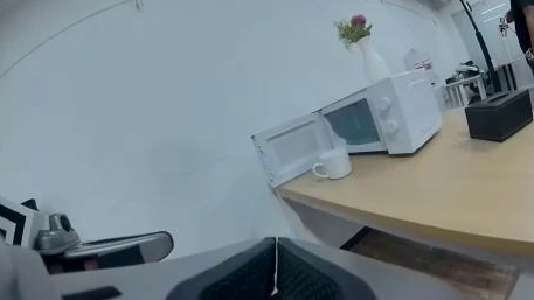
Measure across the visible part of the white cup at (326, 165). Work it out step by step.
Actual size ≈ 13.0 cm
Opposite edges: (312, 169), (348, 160)
Size in the image = sqrt((348 - 312)^2 + (169 - 160)^2) = 37 px
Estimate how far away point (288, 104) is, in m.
1.056
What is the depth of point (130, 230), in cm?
67.7
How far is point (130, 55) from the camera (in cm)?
72.5
